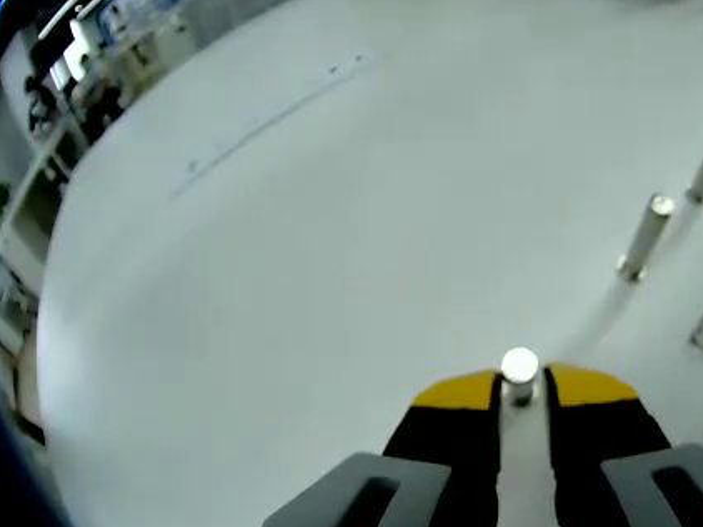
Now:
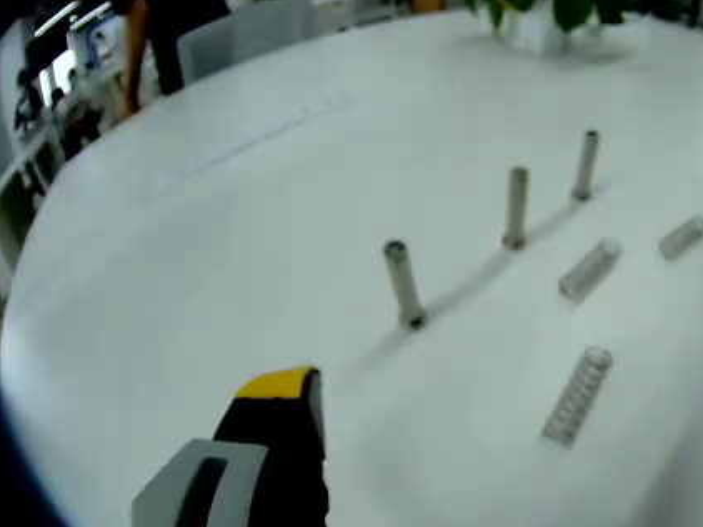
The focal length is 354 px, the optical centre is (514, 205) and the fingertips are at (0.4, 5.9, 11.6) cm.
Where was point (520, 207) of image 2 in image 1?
[652, 240]
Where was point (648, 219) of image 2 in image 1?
out of view
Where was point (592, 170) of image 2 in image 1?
out of view
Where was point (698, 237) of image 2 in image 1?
out of view
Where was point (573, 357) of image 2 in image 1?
out of view
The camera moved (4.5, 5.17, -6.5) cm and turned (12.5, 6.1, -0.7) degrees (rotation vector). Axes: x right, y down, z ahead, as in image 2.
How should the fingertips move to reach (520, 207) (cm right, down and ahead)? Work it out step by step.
Same point in image 1: (652, 240)
Lens distortion: small
Without the rotation = (652, 240) rotated by (-12.5, -6.1, 0.7) degrees = (614, 320)
Disparity in y = 320 - 207 = 113 px
Pixels from centre = 320 - 205 = 115 px
Depth = (focal length * move down - pixels from centre * move ahead) / disparity = (354 * 5.17 - 115 * (-6.5)) / 113 = (1830.18 - (-747.5)) / 113 = 2577.68 / 113 = 22.8 cm
Right of the camera = (x - centre x) * depth / focal length = (520 - 514) * 22.8 / 354 = 0.4 cm
Down from the camera = (y - centre y) * depth / focal length = (207 - 205) * 22.8 / 354 = 0.1 cm
Offset = (right, down, depth) - fingertips = (0.4, 0.1, 22.8) - (0.4, 5.9, 11.6) = (0.0, -5.8, 11.2) cm
Would the fingertips close on that exact spot? no
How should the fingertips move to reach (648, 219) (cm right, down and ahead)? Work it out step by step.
Same point in image 1: out of view, so can't triangulate
Estimated depth ≈ 27.2 cm
Right of the camera ≈ 10.9 cm
Down from the camera ≈ 1.1 cm
Offset = (right, down, depth) - fingertips = (10.9, 1.1, 27.2) - (0.4, 5.9, 11.6) = (10.5, -4.8, 15.6) cm
Would the fingertips close on that exact spot? no
